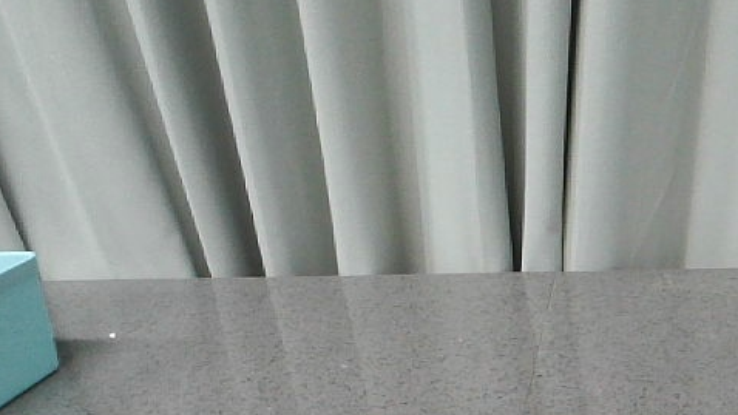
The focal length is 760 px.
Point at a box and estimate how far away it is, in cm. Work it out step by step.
Position in the image: (14, 334)
Opposite edges: (23, 252), (23, 394)
Size in pixels = 394 - 252 = 142 px
Actual size ≈ 11.4 cm
Distance = focal length * actual size / size in pixels = 760 * 11.4 / 142 = 61.0 cm
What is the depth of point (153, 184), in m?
0.807
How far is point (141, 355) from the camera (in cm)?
66.9
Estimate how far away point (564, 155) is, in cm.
72.3
